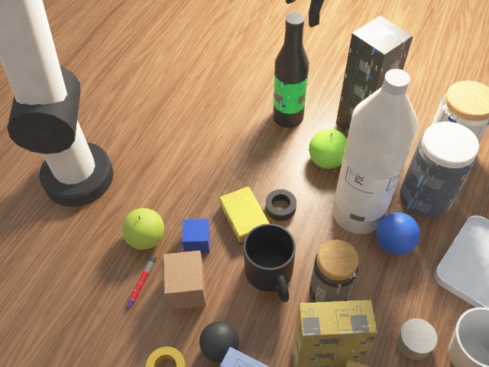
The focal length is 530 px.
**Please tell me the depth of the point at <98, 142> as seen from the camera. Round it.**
Looks like 1.00 m.

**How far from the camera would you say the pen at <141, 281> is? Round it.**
It's 0.83 m away.

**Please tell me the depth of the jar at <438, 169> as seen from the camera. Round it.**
Its depth is about 0.78 m.

